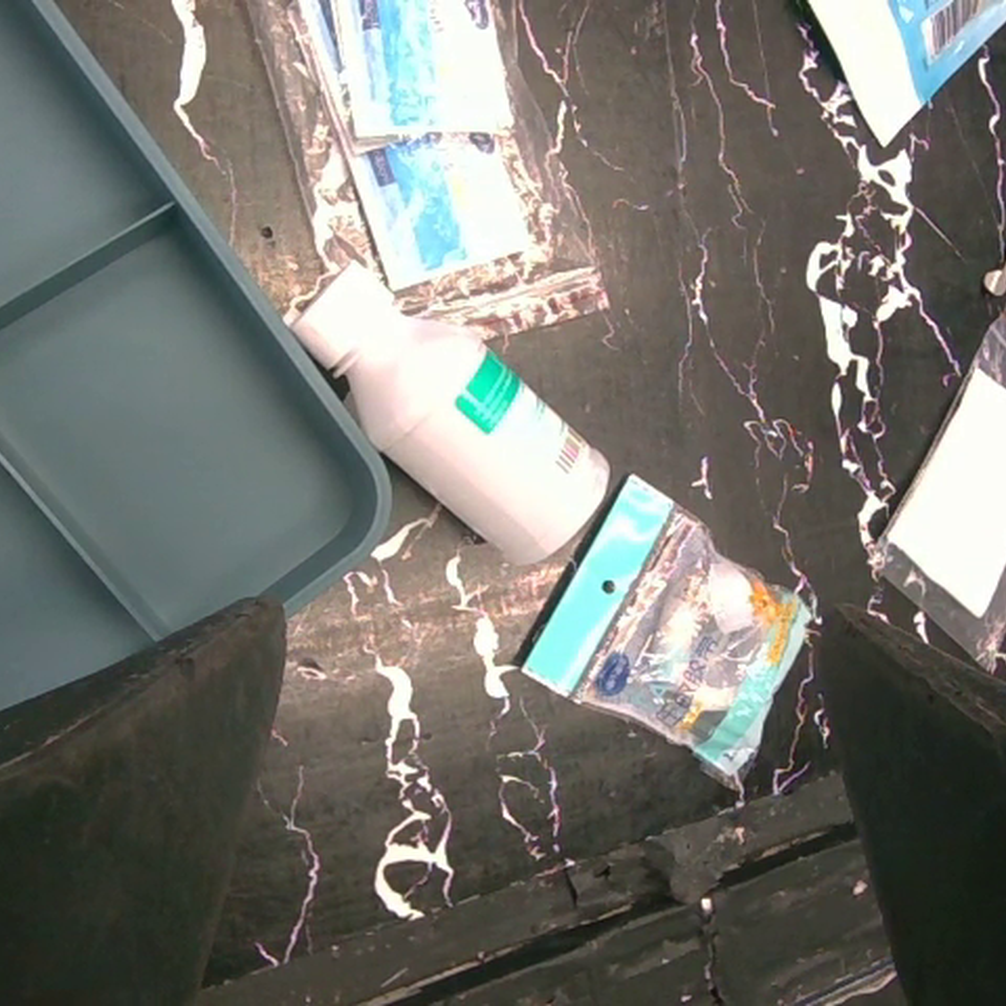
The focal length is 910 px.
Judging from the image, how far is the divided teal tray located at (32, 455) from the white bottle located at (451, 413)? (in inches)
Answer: 4.6 in
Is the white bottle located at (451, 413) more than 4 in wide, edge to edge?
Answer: No
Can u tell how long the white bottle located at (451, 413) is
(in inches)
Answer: 3.9 in
